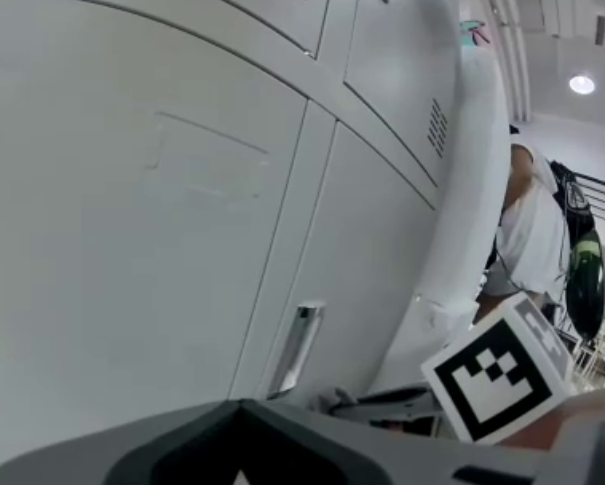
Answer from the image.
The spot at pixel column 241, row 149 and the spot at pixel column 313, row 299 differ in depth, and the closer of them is the spot at pixel column 241, row 149.
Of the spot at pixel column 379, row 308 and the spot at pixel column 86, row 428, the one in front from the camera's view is the spot at pixel column 86, row 428.
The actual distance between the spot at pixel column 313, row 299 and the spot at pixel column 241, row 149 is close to fourteen centimetres.
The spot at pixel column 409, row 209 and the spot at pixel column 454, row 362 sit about twenty centimetres from each other.
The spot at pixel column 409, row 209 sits thirty centimetres from the camera.
